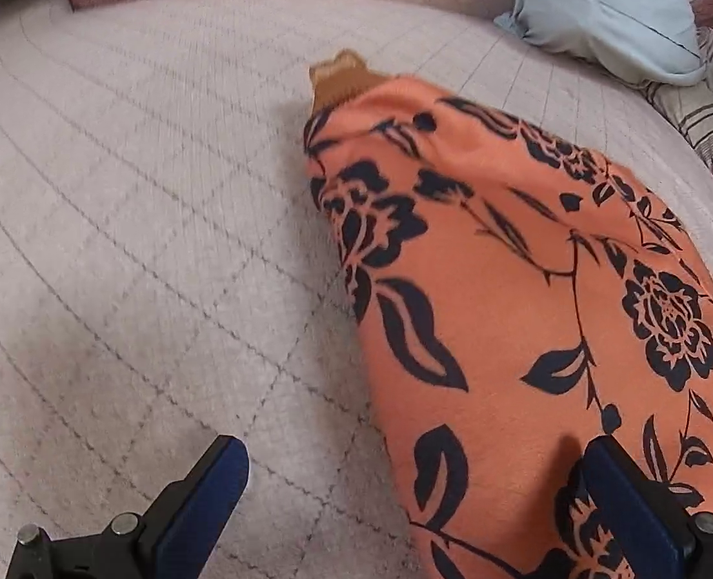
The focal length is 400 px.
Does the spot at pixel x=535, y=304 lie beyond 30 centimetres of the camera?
no
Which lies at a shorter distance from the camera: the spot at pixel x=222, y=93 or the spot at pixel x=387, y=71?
the spot at pixel x=222, y=93
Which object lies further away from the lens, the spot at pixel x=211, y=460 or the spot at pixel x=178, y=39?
the spot at pixel x=178, y=39
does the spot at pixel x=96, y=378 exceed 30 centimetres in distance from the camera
no
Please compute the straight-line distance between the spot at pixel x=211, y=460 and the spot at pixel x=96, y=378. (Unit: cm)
9.0 centimetres
